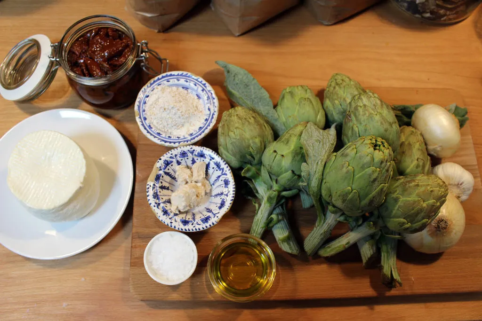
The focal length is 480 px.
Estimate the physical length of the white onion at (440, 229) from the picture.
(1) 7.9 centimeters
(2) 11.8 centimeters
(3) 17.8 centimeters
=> 1
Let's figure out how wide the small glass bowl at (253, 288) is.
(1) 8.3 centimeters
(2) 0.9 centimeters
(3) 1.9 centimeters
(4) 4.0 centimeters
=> 1
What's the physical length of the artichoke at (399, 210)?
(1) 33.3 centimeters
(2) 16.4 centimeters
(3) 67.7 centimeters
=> 2
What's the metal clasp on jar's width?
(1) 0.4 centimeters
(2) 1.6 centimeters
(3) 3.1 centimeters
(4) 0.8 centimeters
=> 3
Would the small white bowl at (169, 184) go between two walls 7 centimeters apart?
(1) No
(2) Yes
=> 1
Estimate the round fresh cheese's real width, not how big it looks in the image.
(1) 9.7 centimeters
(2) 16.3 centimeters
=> 1
